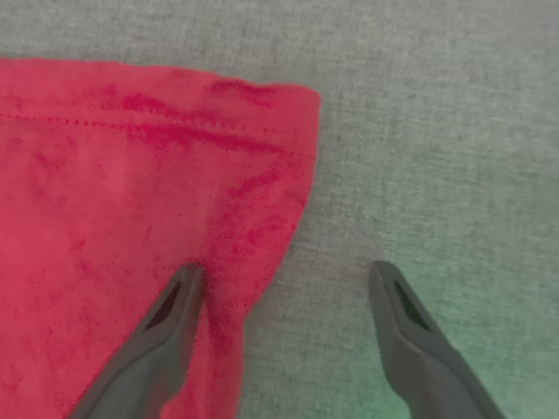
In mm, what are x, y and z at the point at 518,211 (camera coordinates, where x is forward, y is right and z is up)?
(105, 62, -1)

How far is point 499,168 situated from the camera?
0.107 m

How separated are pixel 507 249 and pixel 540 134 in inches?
1.29

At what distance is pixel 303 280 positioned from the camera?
10.4 centimetres

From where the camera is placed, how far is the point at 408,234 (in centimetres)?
10.5

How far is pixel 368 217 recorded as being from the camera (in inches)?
4.19

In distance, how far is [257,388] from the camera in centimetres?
10.0

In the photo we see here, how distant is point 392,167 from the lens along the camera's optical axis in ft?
0.353

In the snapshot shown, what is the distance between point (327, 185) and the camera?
10.7 centimetres

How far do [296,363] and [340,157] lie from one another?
0.175ft

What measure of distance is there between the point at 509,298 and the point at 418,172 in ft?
0.127

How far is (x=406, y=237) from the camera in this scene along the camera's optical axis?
0.345ft

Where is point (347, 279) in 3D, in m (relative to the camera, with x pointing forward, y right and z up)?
(0.104, 0.017, -0.018)

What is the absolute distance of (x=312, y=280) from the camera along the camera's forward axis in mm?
104

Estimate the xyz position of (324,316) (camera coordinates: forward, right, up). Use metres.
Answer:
(0.103, 0.011, -0.027)
